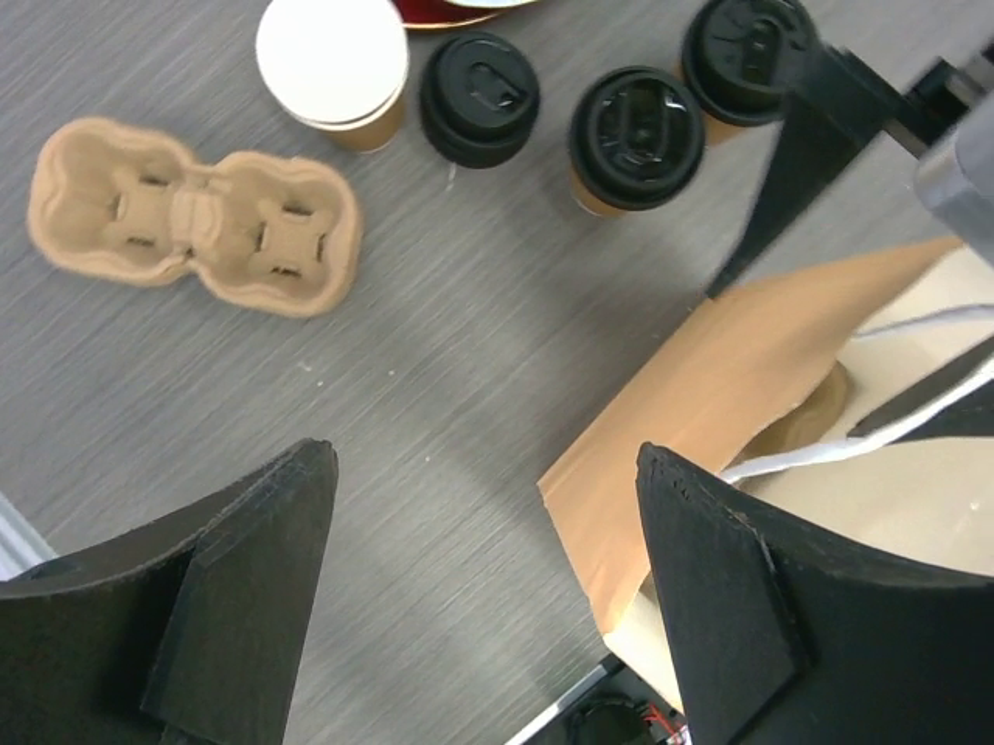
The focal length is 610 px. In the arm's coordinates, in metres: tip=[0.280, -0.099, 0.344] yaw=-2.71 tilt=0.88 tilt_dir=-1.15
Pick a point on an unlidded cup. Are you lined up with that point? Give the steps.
Unlidded cup: at (333, 58)
Spot straight below the gripper: (480, 398)
Gap right in the image ≈ -0.089 m
Gap up in the image ≈ 0.208 m
Image right, in the arm's axes = (cos(yaw), sin(yaw)) = (cos(-2.71), sin(-2.71)) = (-0.908, -0.418)
Image up, in the arm's axes = (-sin(yaw), cos(yaw)) = (0.418, -0.908)
Move = gap right × image right + gap up × image up = -0.089 × (-0.908, -0.418) + 0.208 × (0.418, -0.908) = (0.168, -0.152) m
Goal = tip + move = (0.280, -0.099) + (0.168, -0.152) = (0.448, -0.251) m
Distance to move = √(0.168² + (-0.152)²) = 0.227 m
Lined up (within 0.02 m)? 0.227 ≥ 0.02, so no
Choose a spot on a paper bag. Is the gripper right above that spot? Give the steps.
Paper bag: at (754, 349)
Spot straight below the gripper: (480, 398)
Gap right in the image ≈ 0.131 m
Gap up in the image ≈ 0.030 m
Image right, in the arm's axes = (cos(yaw), sin(yaw)) = (cos(-2.71), sin(-2.71)) = (-0.908, -0.418)
Image up, in the arm's axes = (-sin(yaw), cos(yaw)) = (0.418, -0.908)
Move = gap right × image right + gap up × image up = 0.131 × (-0.908, -0.418) + 0.030 × (0.418, -0.908) = (-0.106, -0.082) m
Goal = tip + move = (0.280, -0.099) + (-0.106, -0.082) = (0.174, -0.181) m
Distance to move = √((-0.106)² + (-0.082)²) = 0.134 m
Lined up (within 0.02 m)? 0.134 ≥ 0.02, so no
